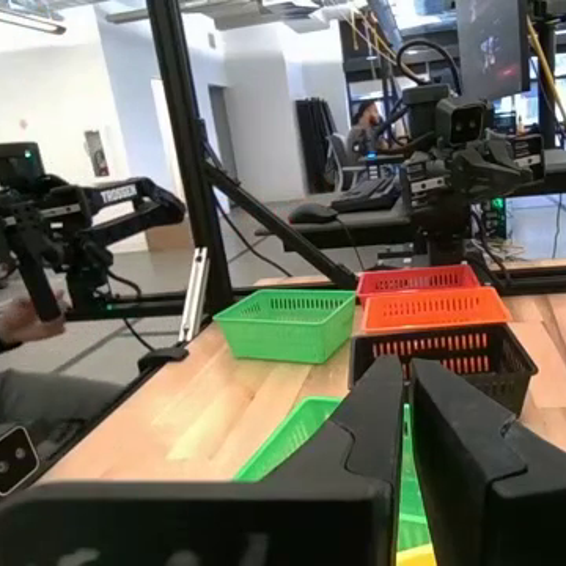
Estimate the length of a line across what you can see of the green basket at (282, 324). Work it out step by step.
True span ≈ 15.5 cm
Edge pixels: (220, 324), (351, 327)
Apparent span = √((351 - 220)² + (327 - 324)²) = 131 px
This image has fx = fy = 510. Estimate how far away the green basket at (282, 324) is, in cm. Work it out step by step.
Depth = focal length × true span / apparent span = 510 × 15.5 / 131 = 60.3 cm
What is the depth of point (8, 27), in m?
4.25
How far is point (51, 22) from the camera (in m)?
4.22
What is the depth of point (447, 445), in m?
0.08
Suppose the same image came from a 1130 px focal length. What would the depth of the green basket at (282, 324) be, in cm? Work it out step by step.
Depth = focal length × true span / apparent span = 1130 × 15.5 / 131 = 133.7 cm
